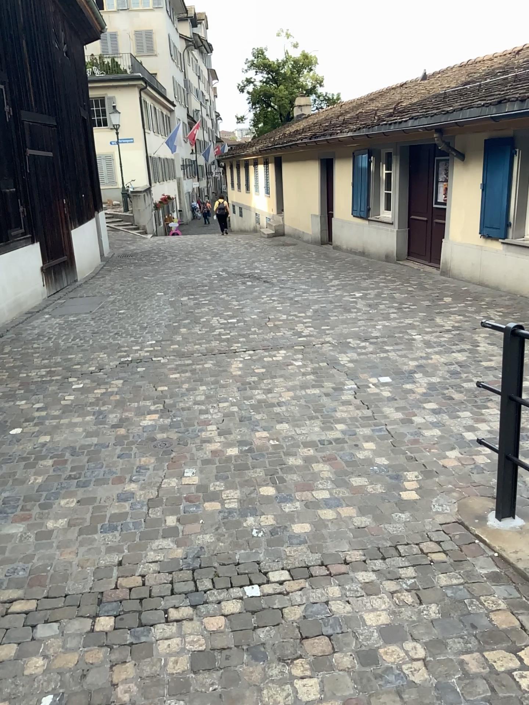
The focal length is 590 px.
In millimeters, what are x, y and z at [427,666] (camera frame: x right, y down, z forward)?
(558, 1096, 2000)

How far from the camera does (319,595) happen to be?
2.40 metres

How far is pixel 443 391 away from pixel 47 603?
10.6 feet

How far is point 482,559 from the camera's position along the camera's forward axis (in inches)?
103

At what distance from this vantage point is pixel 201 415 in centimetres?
432

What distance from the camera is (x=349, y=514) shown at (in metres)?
3.01

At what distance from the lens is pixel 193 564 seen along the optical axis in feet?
8.64

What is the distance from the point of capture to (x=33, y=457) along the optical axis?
3.75 meters

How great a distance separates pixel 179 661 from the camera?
2076mm

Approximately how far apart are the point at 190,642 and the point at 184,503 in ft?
3.36

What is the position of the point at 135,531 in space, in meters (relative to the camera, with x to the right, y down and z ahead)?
(-0.64, 0.93, 2.91)

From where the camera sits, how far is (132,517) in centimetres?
303

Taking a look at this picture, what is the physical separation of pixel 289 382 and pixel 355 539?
2216mm

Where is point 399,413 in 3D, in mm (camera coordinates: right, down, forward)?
(980, 492, 4227)

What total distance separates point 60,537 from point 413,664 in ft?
5.72

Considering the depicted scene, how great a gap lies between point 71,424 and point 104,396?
56cm

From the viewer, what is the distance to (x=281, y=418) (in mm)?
4227

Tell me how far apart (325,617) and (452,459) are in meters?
1.59
